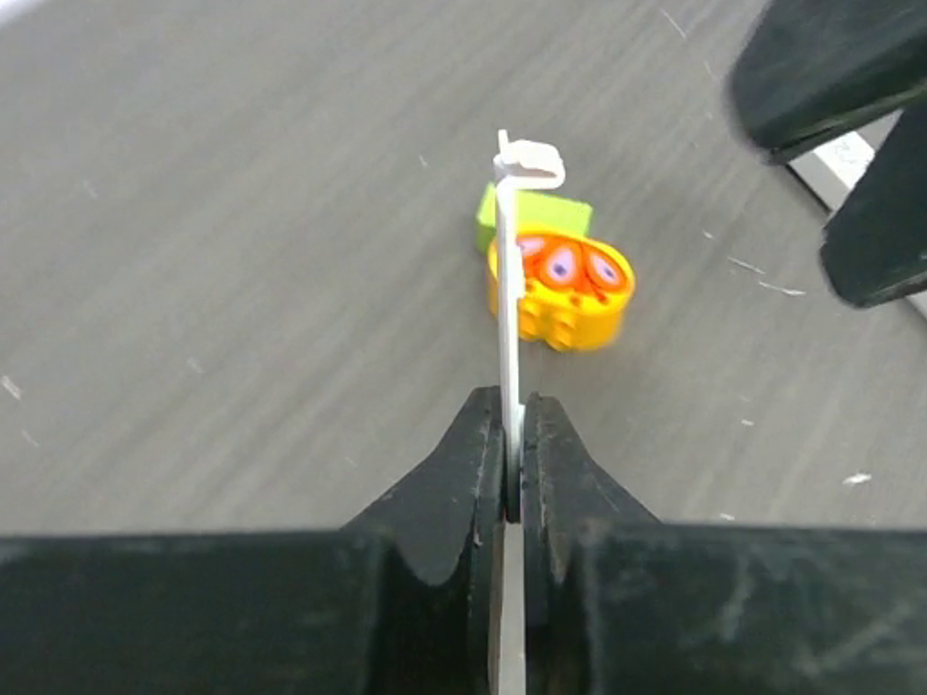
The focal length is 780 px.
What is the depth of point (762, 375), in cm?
35.5
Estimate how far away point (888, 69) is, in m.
0.088
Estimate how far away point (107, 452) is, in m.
0.316
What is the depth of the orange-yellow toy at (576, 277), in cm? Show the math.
Actual span ≈ 5.1 cm
Endpoints: (576, 236), (576, 350)
Apparent span = 350 − 236 = 114 px
Depth = focal length × actual span ÷ apparent span = 780 × 5.1 ÷ 114 = 34.9 cm
